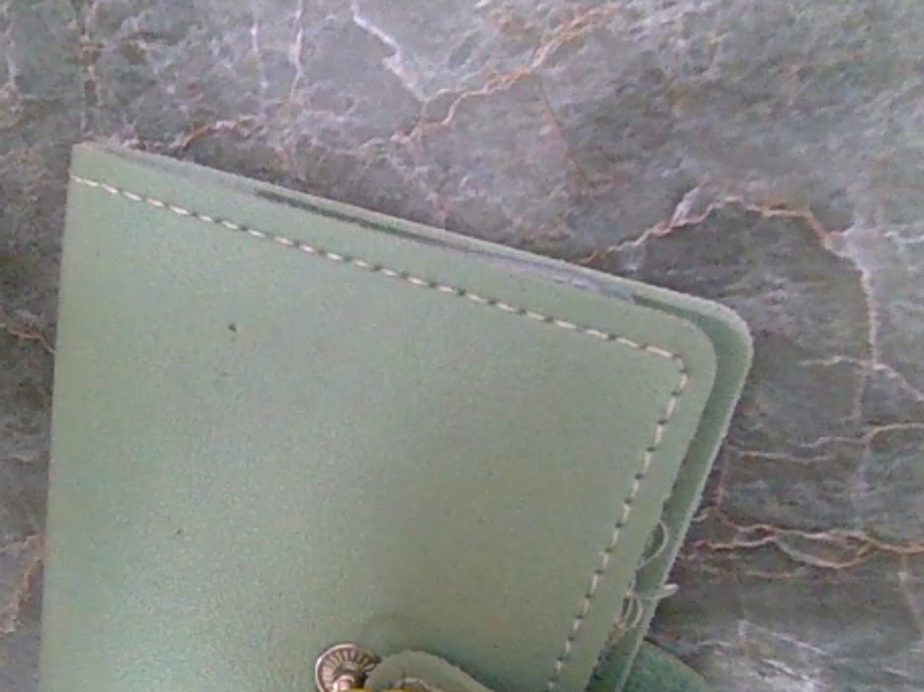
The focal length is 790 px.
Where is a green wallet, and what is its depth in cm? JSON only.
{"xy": [419, 446], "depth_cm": 8.4}
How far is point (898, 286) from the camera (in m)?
0.08
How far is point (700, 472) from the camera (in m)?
0.08
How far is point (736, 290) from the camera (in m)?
0.08
